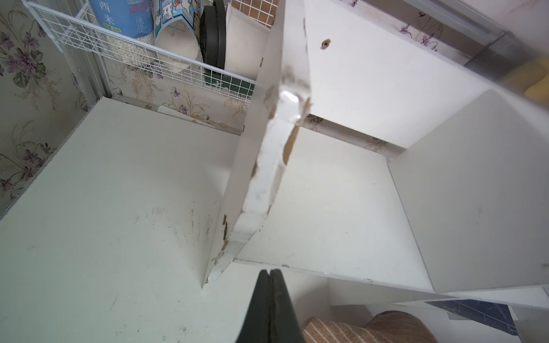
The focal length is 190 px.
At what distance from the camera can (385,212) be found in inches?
7.96

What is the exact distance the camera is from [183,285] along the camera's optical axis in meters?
0.317

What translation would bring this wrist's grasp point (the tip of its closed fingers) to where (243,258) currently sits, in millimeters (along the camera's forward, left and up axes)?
(40, 20, -8)

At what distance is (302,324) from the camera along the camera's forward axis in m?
0.340

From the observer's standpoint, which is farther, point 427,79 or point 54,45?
point 54,45

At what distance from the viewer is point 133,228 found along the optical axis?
336 mm

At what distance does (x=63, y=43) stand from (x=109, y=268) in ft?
0.977

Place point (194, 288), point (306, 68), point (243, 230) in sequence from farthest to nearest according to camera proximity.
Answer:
1. point (194, 288)
2. point (243, 230)
3. point (306, 68)

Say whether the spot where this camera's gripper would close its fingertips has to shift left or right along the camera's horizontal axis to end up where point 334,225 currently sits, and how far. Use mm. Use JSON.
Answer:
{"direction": "right", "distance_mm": 56}

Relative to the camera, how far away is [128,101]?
1.612 ft

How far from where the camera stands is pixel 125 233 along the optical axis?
32.8 centimetres

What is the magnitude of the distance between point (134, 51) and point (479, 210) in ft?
1.276

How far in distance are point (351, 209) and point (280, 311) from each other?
14.3 cm

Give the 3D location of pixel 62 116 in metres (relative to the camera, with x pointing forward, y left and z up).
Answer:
(0.404, 0.441, 0.105)

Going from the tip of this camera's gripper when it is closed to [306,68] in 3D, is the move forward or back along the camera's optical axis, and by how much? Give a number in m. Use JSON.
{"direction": "back", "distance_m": 0.031}

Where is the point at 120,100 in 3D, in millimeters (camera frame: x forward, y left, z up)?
(485, 381, 163)

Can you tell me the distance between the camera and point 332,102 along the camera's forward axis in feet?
0.610

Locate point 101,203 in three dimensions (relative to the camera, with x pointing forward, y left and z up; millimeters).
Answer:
(339, 300, -57)

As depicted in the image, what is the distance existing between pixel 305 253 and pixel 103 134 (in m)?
0.476

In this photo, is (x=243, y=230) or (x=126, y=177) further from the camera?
(x=126, y=177)

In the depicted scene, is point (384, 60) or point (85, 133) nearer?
point (384, 60)

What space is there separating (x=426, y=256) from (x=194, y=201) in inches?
14.70

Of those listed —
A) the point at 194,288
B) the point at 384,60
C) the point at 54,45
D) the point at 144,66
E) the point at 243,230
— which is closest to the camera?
the point at 243,230

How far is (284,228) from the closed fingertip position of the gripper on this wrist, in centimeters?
6.1

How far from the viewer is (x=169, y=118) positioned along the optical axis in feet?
1.580

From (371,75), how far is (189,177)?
378 mm

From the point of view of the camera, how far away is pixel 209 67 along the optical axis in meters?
0.239
